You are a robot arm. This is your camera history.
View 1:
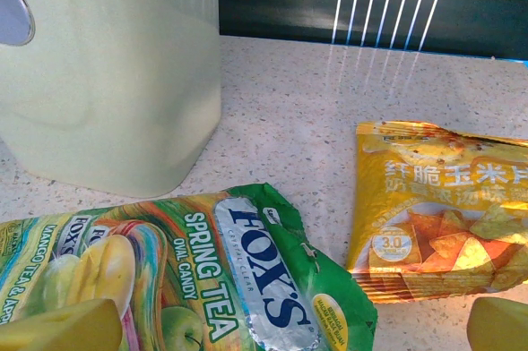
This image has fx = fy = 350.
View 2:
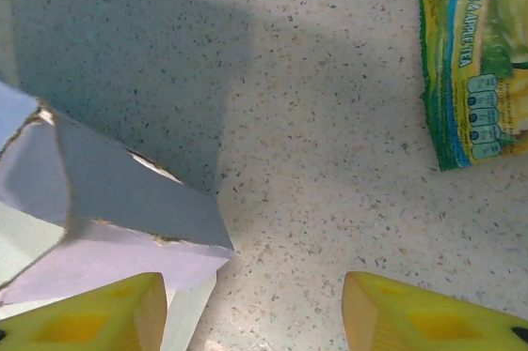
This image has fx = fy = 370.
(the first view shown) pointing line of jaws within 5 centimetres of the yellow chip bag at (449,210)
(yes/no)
no
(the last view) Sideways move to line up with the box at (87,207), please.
left by 4.6 centimetres
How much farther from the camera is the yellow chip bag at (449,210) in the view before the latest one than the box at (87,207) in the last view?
9.8 centimetres
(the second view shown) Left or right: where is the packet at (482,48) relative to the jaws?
right
